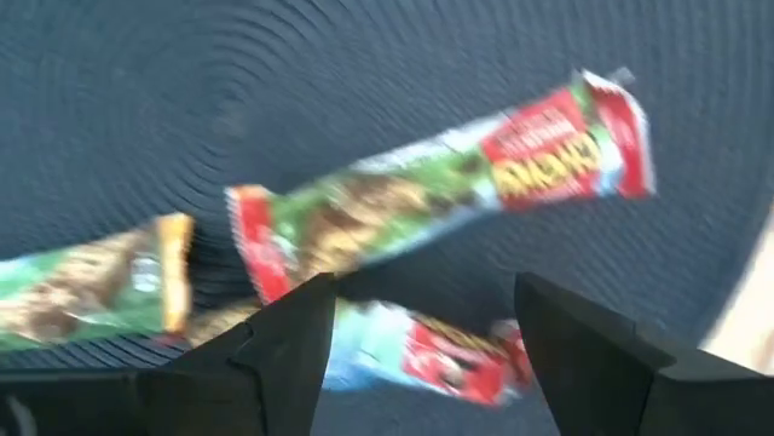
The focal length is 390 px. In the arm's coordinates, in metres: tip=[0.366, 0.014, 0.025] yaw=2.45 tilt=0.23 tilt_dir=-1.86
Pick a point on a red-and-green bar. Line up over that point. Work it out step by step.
Red-and-green bar: at (448, 182)
Going straight down, the gripper lands at: (425, 257)
Offset right in the picture ≈ 0.006 m
Offset up in the picture ≈ 0.029 m
Picture right, in the arm's axes = (cos(yaw), sin(yaw)) = (cos(2.45), sin(2.45)) = (-0.770, 0.638)
Picture up, in the arm's axes = (-sin(yaw), cos(yaw)) = (-0.638, -0.770)
Move = offset right · picture right + offset up · picture up = 0.006 · (-0.770, 0.638) + 0.029 · (-0.638, -0.770) = (-0.023, -0.019) m
New position = tip + move = (0.366, 0.014) + (-0.023, -0.019) = (0.343, -0.005) m
Length of the move = √((-0.023)² + (-0.019)²) = 0.030 m
Lined up already (within 0.02 m)? 0.030 ≥ 0.02, so no
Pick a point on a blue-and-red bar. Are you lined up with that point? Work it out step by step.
Blue-and-red bar: at (422, 351)
Going straight down, the gripper lands at: (425, 257)
Offset right in the picture ≈ -0.001 m
Offset up in the picture ≈ -0.023 m
Picture right, in the arm's axes = (cos(yaw), sin(yaw)) = (cos(2.45), sin(2.45)) = (-0.770, 0.638)
Picture up, in the arm's axes = (-sin(yaw), cos(yaw)) = (-0.638, -0.770)
Move = offset right · picture right + offset up · picture up = -0.001 · (-0.770, 0.638) + (-0.023) · (-0.638, -0.770) = (0.015, 0.017) m
New position = tip + move = (0.366, 0.014) + (0.015, 0.017) = (0.381, 0.031) m
Length of the move = √(0.015² + 0.017²) = 0.023 m
Lined up (within 0.02 m)? 0.023 ≥ 0.02, so no
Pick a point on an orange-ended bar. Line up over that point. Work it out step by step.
Orange-ended bar: at (84, 285)
Going straight down, the gripper lands at: (425, 257)
Offset right in the picture ≈ -0.117 m
Offset up in the picture ≈ -0.007 m
Picture right, in the arm's axes = (cos(yaw), sin(yaw)) = (cos(2.45), sin(2.45)) = (-0.770, 0.638)
Picture up, in the arm's axes = (-sin(yaw), cos(yaw)) = (-0.638, -0.770)
Move = offset right · picture right + offset up · picture up = -0.117 · (-0.770, 0.638) + (-0.007) · (-0.638, -0.770) = (0.095, -0.069) m
New position = tip + move = (0.366, 0.014) + (0.095, -0.069) = (0.461, -0.055) m
Length of the move = √(0.095² + (-0.069)²) = 0.117 m
Lined up already (within 0.02 m)? 0.117 ≥ 0.02, so no
